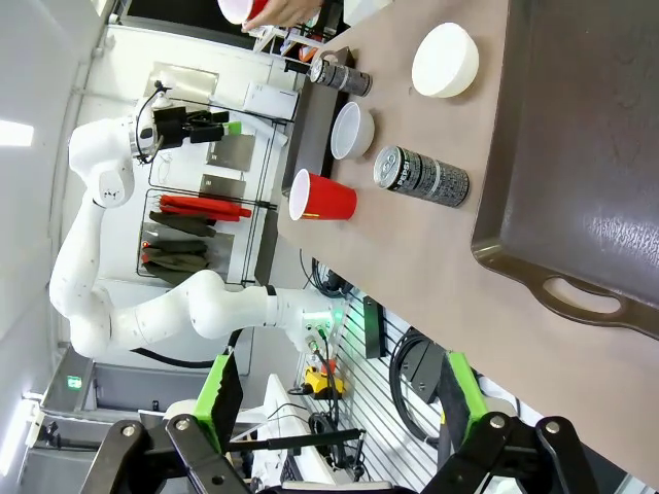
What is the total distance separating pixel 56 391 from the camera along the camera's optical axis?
314.8 centimetres

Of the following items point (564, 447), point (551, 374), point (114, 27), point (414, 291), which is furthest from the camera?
point (114, 27)

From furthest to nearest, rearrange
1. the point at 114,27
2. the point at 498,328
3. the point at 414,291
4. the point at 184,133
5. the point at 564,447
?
1. the point at 114,27
2. the point at 184,133
3. the point at 414,291
4. the point at 498,328
5. the point at 564,447

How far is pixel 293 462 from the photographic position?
999 mm

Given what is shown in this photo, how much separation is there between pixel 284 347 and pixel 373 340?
3063mm

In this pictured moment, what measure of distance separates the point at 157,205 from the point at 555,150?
4.271 meters

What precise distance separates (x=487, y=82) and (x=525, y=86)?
0.070 m

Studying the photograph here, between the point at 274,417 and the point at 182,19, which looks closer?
the point at 274,417

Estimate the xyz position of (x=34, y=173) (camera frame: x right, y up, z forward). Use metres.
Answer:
(-2.719, 0.742, 2.550)

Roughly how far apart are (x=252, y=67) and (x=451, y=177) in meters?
4.037

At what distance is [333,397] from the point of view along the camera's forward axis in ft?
3.042

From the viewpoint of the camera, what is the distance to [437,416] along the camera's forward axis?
63.1cm

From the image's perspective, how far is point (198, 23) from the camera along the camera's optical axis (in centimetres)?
326.7

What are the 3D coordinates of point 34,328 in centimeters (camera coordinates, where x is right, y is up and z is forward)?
(-315.1, -77.1, 296.9)

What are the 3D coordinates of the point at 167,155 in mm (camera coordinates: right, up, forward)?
(-1864, 1107, 3780)

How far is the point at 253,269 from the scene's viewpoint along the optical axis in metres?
4.548

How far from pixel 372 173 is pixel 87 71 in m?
3.967

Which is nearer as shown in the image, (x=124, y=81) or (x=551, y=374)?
(x=551, y=374)

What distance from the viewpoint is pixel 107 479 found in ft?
0.238

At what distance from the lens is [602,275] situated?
0.883 ft

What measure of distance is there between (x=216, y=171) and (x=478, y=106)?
157.06 inches

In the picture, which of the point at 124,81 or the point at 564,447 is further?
the point at 124,81

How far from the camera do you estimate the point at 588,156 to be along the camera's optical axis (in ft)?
0.943
